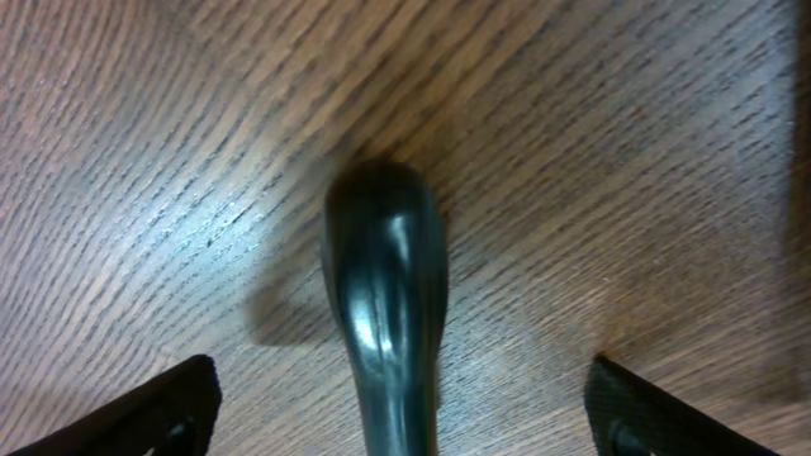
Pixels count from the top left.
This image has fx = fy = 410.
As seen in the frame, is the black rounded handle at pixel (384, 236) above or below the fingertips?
In the frame, the black rounded handle at pixel (384, 236) is above the fingertips.
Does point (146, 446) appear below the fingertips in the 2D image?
Yes.
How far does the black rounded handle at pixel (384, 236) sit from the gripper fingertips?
4.1 centimetres in a straight line.
